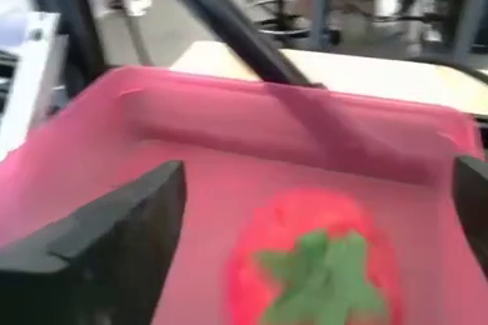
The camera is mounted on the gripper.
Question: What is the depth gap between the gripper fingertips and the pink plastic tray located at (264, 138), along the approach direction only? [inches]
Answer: 7.3 in

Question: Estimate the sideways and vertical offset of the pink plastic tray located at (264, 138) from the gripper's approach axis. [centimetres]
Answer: 1.7 cm left; 6.9 cm down

